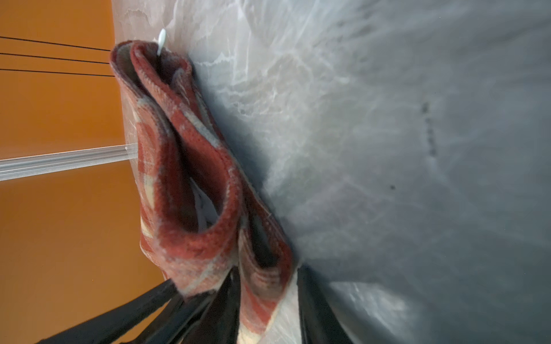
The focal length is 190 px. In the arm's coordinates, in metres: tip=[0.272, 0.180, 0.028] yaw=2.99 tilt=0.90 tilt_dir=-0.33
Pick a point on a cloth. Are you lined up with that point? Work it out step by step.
Cloth: at (188, 166)
Going straight down, the gripper lands at: (267, 276)
Error right in the picture ≈ -0.053 m
Error up in the picture ≈ 0.042 m
Picture right, in the arm's axes = (cos(yaw), sin(yaw)) = (cos(2.99), sin(2.99)) = (-0.989, 0.151)
Picture up, in the arm's axes = (-sin(yaw), cos(yaw)) = (-0.151, -0.989)
Move = error right · picture right + error up · picture up = -0.053 · (-0.989, 0.151) + 0.042 · (-0.151, -0.989) = (0.046, -0.050) m
Goal = tip + move = (0.272, 0.180) + (0.046, -0.050) = (0.318, 0.130) m
Distance to move = √(0.046² + (-0.050)²) = 0.068 m
Lined up (within 0.02 m)? 0.068 ≥ 0.02, so no
